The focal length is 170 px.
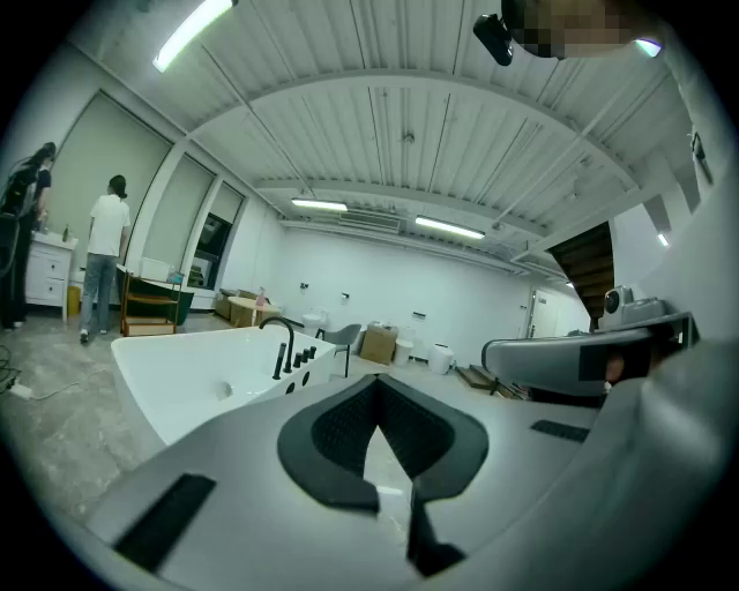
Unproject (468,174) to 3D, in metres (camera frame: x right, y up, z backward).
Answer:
(1.219, 1.498, -1.776)

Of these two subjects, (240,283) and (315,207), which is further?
(315,207)

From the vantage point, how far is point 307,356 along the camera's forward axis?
1068 mm

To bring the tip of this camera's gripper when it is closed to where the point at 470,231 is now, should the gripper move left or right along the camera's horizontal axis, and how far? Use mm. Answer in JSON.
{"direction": "right", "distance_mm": 1556}

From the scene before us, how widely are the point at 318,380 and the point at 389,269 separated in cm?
305.4

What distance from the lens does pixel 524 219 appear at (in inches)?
81.28

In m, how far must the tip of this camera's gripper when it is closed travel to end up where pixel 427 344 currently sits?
3.96

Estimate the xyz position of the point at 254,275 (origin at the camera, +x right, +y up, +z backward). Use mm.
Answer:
(-2728, 436, -3641)

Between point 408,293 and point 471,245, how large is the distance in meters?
1.86

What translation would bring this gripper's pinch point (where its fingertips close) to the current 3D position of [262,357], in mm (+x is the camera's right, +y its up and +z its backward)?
(-1047, -557, -1355)

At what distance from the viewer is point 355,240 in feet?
13.54

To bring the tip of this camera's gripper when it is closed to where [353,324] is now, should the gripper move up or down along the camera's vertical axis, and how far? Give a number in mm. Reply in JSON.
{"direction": "down", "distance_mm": 291}

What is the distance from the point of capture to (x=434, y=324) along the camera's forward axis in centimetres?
372.0

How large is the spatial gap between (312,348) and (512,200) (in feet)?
9.86

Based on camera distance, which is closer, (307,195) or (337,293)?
(307,195)

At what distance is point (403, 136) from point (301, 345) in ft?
8.07

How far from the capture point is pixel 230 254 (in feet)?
9.53

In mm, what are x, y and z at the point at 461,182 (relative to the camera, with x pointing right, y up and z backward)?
(1212, 1495, -1963)

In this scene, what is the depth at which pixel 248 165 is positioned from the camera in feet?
7.70

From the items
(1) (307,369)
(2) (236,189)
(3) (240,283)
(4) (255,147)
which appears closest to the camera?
(1) (307,369)

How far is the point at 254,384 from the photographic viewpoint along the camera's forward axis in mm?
1218

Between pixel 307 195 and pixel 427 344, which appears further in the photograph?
pixel 427 344

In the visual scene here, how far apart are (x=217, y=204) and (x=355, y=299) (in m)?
3.48

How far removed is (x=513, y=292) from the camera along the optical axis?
351.0cm

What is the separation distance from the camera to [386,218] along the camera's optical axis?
3225 millimetres

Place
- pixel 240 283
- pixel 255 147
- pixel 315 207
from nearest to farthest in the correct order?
pixel 255 147 → pixel 240 283 → pixel 315 207

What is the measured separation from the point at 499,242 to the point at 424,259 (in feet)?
5.40
